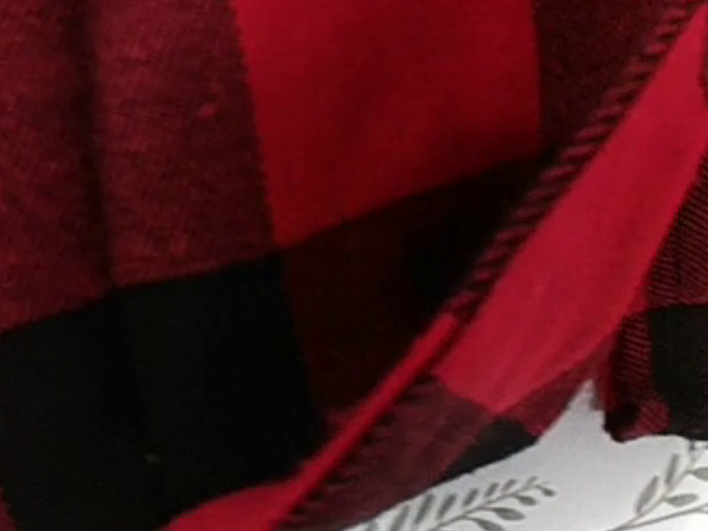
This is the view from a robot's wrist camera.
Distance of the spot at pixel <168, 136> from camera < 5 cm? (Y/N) N
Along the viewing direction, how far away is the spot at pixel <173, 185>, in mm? The spot at pixel <173, 185> sits about 72 mm away.
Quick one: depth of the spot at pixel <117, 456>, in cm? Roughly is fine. The depth is 8 cm.
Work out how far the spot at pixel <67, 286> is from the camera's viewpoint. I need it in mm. That's 71 mm.
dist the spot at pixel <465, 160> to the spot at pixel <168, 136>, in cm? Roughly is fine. Close to 3 cm.
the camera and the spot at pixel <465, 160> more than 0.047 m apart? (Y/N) Y
